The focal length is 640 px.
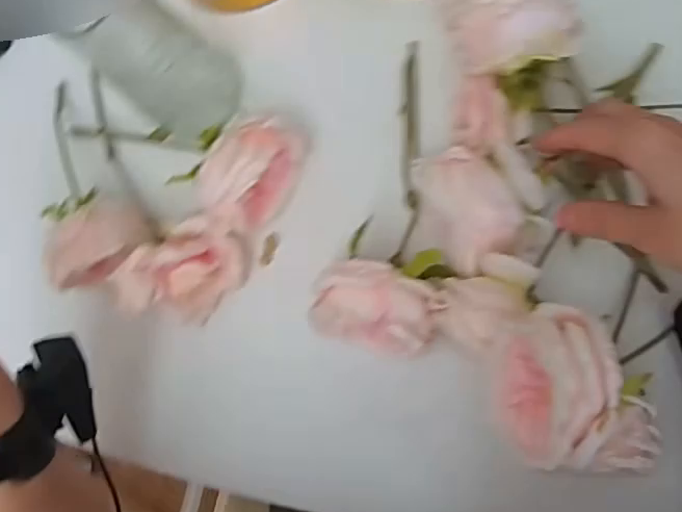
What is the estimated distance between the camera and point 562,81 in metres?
0.383

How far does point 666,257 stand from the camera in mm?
286

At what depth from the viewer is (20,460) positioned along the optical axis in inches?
12.06

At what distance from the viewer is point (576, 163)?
0.373 metres

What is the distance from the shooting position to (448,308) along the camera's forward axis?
13.88 inches

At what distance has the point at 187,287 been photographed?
405 mm

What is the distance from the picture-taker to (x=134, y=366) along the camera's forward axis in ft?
1.477
